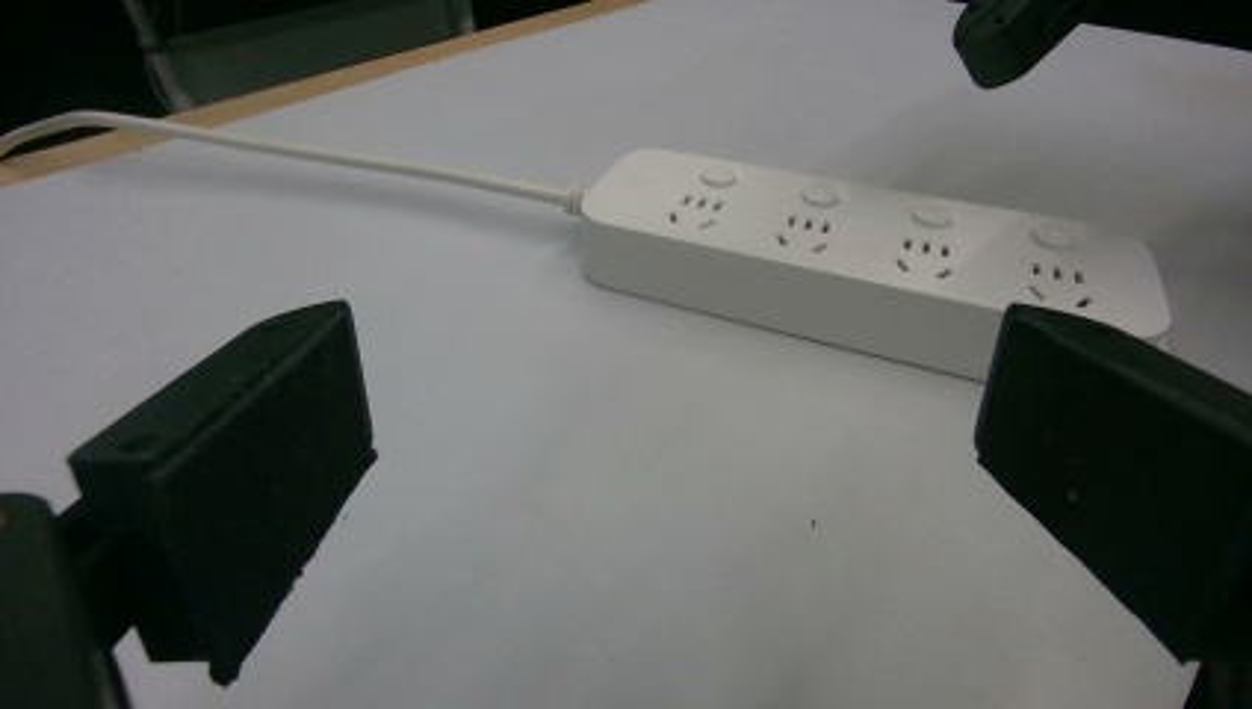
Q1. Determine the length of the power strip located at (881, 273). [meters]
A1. Roughly 0.197 meters

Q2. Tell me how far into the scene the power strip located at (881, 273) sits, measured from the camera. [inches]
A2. Roughly 8.7 inches

